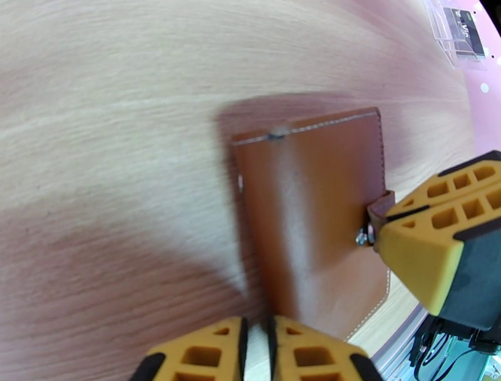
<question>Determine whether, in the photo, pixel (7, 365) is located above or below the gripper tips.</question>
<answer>Below</answer>
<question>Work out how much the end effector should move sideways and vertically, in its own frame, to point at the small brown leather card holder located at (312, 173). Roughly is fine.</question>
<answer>16 mm right / 53 mm up</answer>
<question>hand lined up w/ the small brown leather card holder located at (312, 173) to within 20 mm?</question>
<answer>No</answer>
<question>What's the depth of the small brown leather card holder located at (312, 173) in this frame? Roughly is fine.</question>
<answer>About 82 mm</answer>
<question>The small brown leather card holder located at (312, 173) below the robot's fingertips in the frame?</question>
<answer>No</answer>
